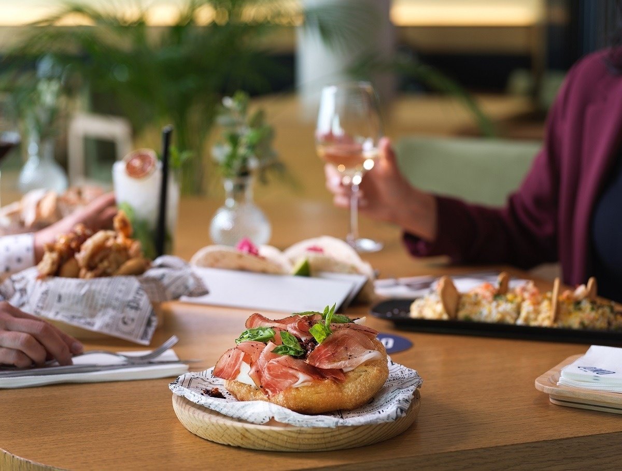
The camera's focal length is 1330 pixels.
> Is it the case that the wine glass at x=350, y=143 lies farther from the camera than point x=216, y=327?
yes
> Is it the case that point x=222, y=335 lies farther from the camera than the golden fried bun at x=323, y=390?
yes
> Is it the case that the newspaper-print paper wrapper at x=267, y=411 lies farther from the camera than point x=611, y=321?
no
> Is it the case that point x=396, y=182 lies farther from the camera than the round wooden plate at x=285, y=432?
yes
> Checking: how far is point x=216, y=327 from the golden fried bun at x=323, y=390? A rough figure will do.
about 35 cm
